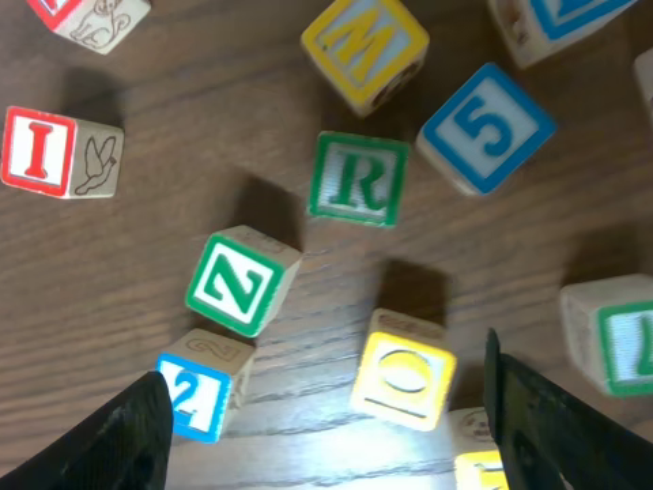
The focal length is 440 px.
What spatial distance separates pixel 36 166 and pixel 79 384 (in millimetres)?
105

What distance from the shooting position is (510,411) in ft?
0.294

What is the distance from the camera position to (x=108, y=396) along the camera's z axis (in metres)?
0.204

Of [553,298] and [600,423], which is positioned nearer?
[600,423]

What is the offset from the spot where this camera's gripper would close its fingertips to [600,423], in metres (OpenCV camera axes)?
(0.043, -0.008, -0.029)

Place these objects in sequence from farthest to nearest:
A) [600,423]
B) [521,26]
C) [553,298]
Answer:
[553,298] > [521,26] > [600,423]

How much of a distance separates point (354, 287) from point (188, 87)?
108 mm

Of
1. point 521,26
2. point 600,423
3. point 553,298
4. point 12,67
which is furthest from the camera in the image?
point 12,67

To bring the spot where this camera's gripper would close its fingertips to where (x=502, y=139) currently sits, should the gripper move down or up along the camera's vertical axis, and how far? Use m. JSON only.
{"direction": "up", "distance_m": 0.067}

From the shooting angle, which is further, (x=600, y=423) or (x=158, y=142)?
(x=158, y=142)

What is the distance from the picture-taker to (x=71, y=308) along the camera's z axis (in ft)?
0.659

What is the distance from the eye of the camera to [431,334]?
16.3 centimetres

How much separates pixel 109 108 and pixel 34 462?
0.162m

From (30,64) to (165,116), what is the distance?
68 mm

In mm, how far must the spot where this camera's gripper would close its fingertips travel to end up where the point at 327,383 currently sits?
96

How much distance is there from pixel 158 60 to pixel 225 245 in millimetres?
89

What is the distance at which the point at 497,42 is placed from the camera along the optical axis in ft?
0.535

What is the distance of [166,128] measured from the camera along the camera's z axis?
0.606ft

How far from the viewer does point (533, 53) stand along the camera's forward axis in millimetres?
147

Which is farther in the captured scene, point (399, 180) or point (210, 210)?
point (210, 210)

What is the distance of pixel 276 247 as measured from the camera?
171mm

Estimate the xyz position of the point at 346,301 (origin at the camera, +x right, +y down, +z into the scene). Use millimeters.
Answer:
(8, 23, 182)

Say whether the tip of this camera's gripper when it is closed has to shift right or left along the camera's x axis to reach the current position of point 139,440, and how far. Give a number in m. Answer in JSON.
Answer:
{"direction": "left", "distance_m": 0.033}

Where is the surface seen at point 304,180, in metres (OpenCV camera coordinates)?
(-0.009, -0.026, 0.179)

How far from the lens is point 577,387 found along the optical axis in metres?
0.173

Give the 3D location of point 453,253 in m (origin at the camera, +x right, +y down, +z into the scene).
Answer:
(0.050, 0.003, 0.174)
